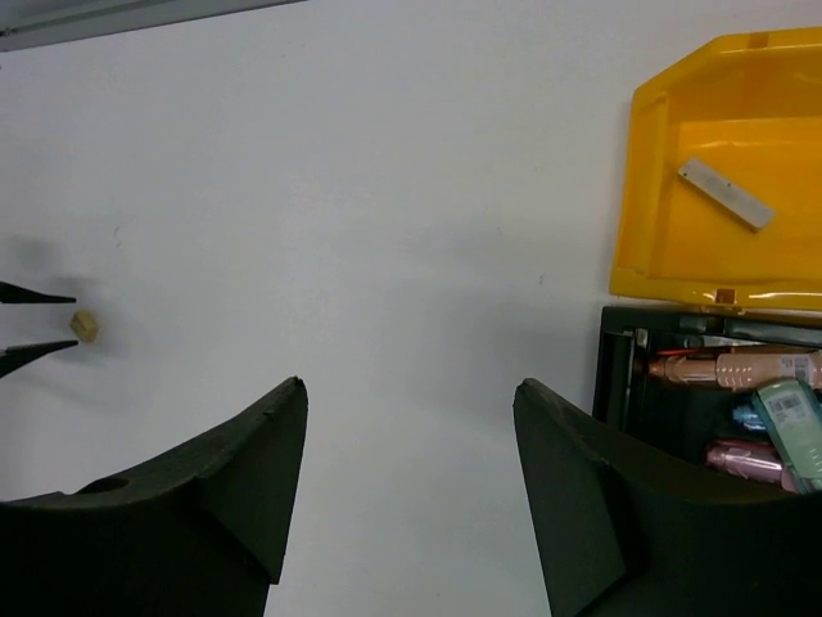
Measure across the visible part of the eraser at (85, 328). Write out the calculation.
Actual span ≈ 3.9 cm
Endpoints: (77, 311), (92, 341)
Span in pixels = √((92 − 77)² + (341 − 311)²) = 34 px
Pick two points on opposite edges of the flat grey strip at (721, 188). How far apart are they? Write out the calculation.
Actual span ≈ 5.5 cm
Endpoints: (685, 163), (769, 223)
Span in pixels = √((769 − 685)² + (223 − 163)²) = 103 px
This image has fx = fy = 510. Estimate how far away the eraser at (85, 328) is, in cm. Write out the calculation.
Distance from the camera = focal length × actual span / span in pixels = 510 × 3.9 / 34 = 58.5 cm
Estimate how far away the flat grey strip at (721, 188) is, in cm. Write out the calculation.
Distance from the camera = focal length × actual span / span in pixels = 510 × 5.5 / 103 = 27.2 cm
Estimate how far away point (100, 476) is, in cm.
56.7
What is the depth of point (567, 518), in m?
0.100
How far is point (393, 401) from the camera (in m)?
0.393
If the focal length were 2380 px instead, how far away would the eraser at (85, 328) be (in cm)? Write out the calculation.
Distance from the camera = focal length × actual span / span in pixels = 2380 × 3.9 / 34 = 273.0 cm
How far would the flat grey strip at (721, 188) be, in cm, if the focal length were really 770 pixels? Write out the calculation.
Distance from the camera = focal length × actual span / span in pixels = 770 × 5.5 / 103 = 41.1 cm
